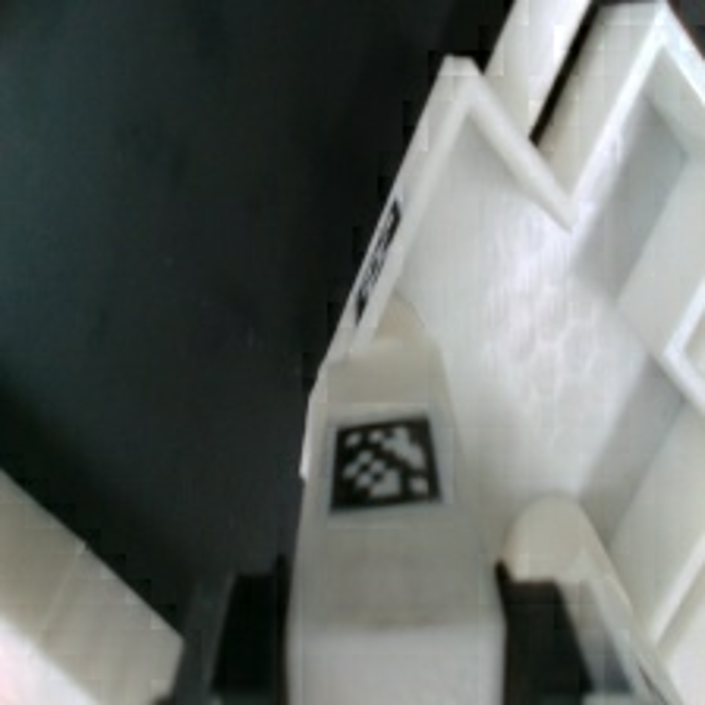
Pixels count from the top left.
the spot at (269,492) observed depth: 0.164m
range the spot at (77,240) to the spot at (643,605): 0.180m
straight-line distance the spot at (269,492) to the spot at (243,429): 0.015m
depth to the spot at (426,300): 0.150m
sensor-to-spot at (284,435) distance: 0.160m
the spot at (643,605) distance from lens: 0.151m
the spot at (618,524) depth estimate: 0.165m
